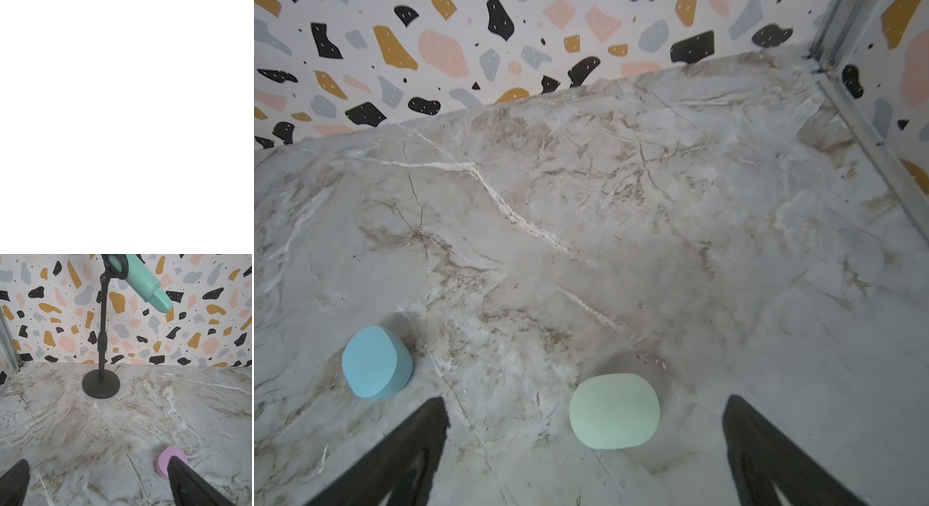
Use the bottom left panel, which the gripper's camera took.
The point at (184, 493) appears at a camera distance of 8.1cm.
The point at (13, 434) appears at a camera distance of 26.6cm.
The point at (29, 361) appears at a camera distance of 46.2cm.
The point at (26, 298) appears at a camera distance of 37.1cm.
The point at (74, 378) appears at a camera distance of 43.2cm.
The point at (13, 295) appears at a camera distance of 36.0cm.
